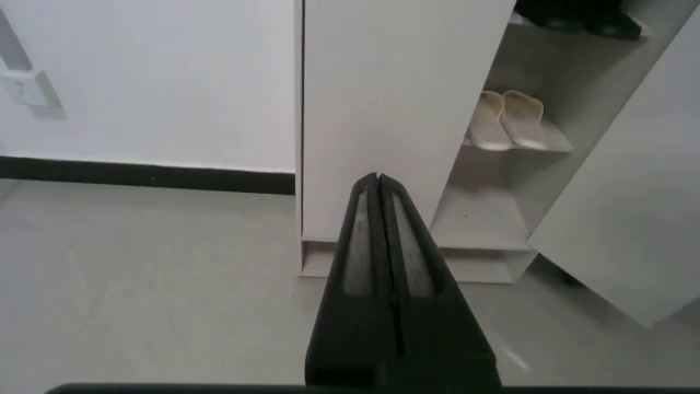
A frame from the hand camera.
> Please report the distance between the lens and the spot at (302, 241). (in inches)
26.0
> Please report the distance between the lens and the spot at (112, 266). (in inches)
28.9
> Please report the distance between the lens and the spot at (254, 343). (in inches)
25.7
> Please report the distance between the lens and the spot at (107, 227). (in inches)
31.3
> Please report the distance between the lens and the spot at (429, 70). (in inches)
17.1
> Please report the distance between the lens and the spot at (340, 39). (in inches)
15.8
